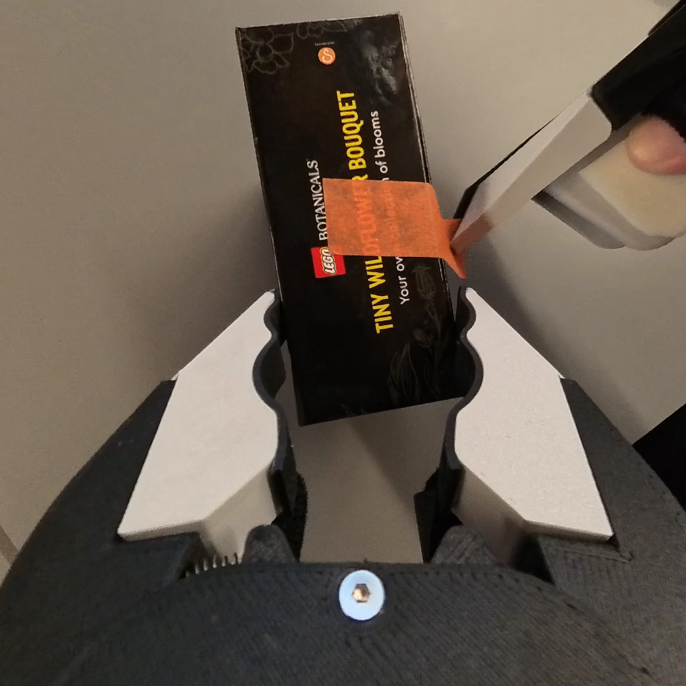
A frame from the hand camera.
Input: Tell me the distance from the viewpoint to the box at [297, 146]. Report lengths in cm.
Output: Somewhere near 12.8 cm.
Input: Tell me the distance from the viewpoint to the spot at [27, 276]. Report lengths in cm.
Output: Somewhere near 23.3 cm.
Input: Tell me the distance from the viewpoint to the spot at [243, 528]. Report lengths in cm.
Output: Somewhere near 7.1 cm.
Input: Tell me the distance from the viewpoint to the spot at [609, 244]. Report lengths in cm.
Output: Somewhere near 14.7 cm.
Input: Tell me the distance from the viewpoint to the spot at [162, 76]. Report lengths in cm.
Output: Somewhere near 23.4 cm.
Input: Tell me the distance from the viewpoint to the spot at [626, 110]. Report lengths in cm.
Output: Somewhere near 10.5 cm.
